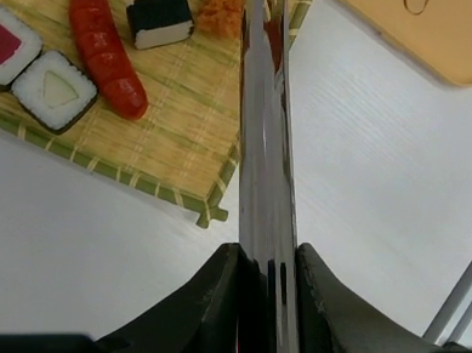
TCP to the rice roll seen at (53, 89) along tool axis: 16.1 cm
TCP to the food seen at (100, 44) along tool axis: 18.7 cm
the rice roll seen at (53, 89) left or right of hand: left
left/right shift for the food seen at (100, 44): 10.8 cm to the left
